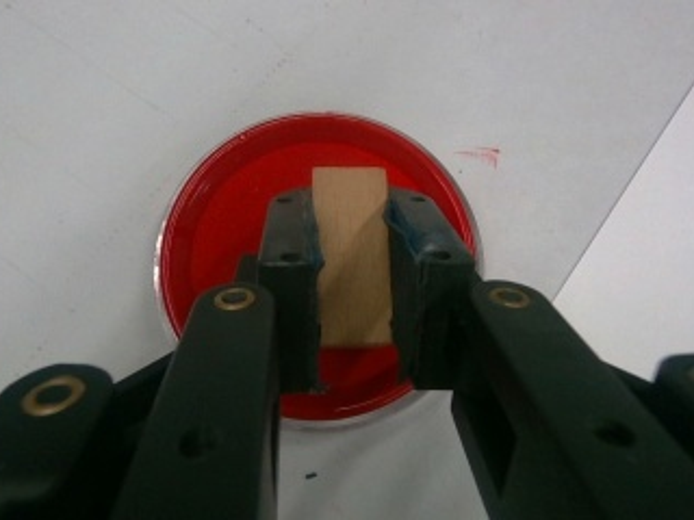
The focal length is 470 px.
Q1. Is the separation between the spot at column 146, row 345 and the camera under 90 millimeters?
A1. no

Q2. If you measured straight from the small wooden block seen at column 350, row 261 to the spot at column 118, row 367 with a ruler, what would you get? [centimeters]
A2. approximately 7.1 centimeters

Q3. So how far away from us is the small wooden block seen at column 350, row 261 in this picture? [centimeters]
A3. approximately 9.0 centimeters

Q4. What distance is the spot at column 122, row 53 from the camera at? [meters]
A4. approximately 0.139 meters

